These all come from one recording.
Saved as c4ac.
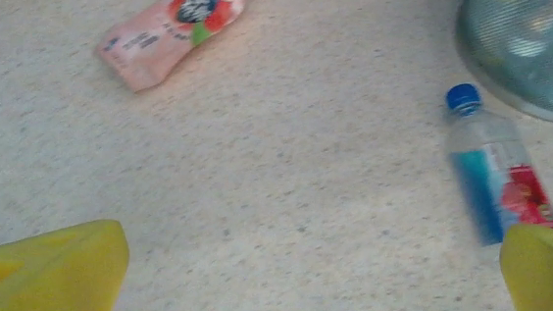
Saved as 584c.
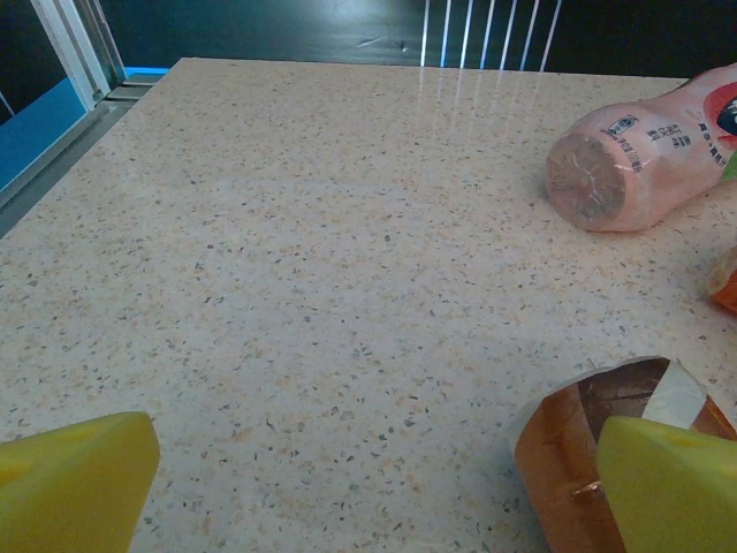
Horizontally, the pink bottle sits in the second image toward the right.
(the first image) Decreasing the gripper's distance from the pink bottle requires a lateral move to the left.
